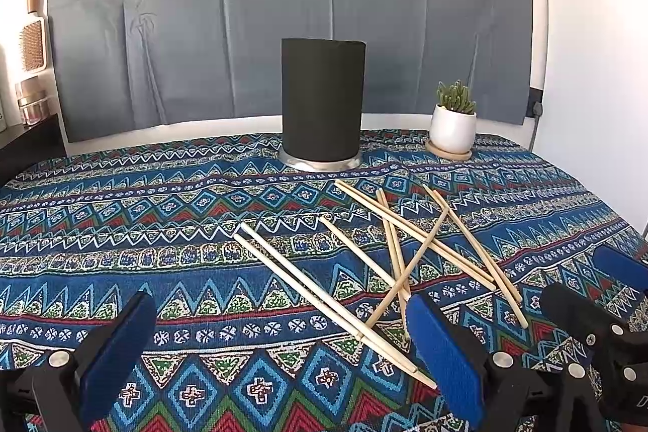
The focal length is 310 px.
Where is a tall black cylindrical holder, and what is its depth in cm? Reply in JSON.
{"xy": [324, 73], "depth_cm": 33.0}
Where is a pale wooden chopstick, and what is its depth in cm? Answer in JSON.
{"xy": [298, 282], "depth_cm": 21.9}
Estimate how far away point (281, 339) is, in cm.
17.7
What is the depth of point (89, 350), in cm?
6.7
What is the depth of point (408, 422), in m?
0.122
